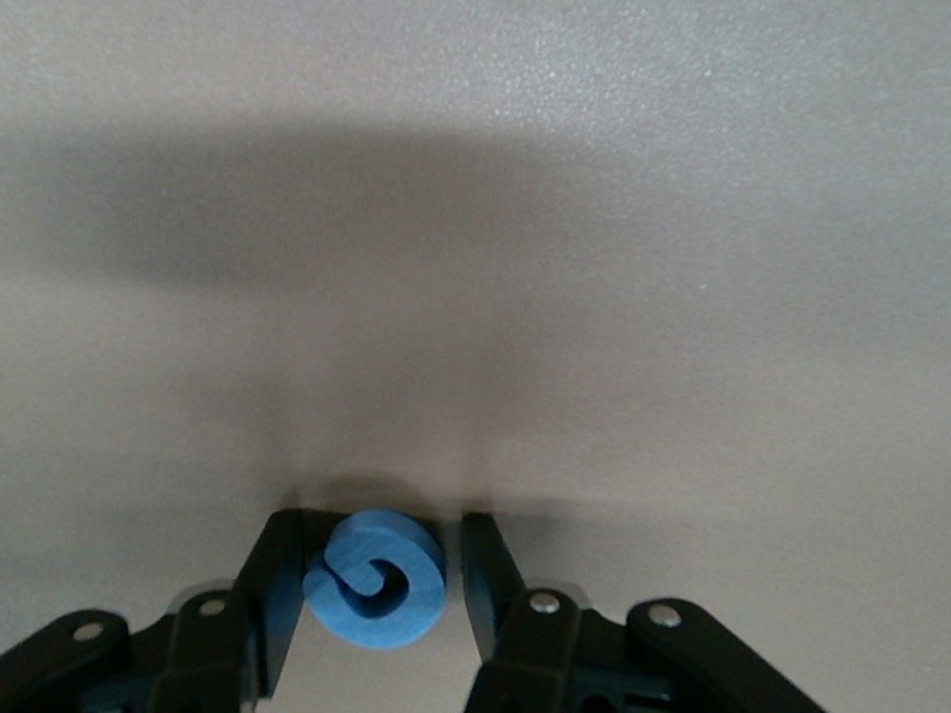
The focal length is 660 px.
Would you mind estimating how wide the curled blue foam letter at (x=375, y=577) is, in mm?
30 millimetres.
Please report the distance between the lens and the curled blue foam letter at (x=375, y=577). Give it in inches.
5.9 inches.
